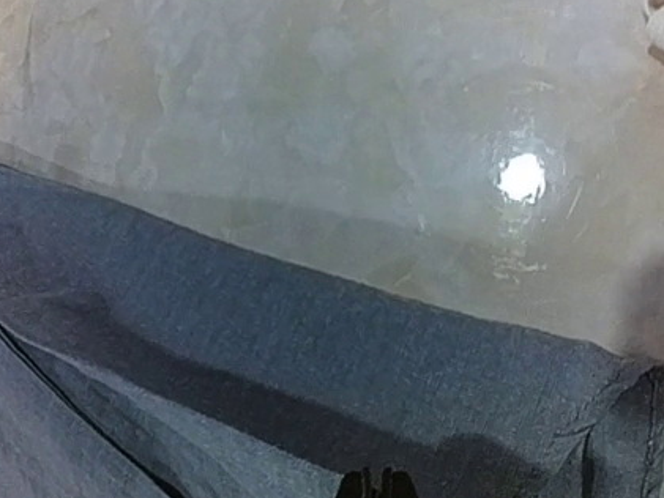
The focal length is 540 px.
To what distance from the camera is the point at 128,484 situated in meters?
0.204

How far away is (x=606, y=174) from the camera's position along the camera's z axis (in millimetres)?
137

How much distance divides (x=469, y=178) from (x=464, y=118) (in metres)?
0.019

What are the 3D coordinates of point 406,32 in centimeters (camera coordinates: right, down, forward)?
(2.4, -7.1, 16.6)

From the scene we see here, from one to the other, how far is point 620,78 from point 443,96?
55 millimetres

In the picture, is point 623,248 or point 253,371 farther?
point 253,371

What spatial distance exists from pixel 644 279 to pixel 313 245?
105mm

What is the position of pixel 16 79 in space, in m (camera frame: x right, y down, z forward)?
(-0.196, -0.101, 0.282)

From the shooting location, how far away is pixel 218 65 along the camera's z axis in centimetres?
20.3

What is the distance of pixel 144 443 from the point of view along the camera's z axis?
0.664 ft

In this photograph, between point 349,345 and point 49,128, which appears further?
point 49,128

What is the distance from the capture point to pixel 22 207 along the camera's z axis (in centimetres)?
24.9

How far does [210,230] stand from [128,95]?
83 mm

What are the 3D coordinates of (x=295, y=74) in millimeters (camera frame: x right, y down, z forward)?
(-13, -62, 186)

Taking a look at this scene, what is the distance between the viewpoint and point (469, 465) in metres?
0.121

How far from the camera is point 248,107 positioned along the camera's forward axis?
0.195 meters

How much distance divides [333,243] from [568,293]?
0.251 feet

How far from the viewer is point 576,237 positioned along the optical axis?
0.142 m

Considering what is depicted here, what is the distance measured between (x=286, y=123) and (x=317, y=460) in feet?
0.372

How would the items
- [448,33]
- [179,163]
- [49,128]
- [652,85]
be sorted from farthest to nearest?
[49,128]
[179,163]
[448,33]
[652,85]

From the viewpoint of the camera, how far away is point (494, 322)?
153 mm

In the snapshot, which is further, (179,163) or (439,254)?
(179,163)

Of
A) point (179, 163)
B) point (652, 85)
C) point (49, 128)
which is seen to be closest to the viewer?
point (652, 85)
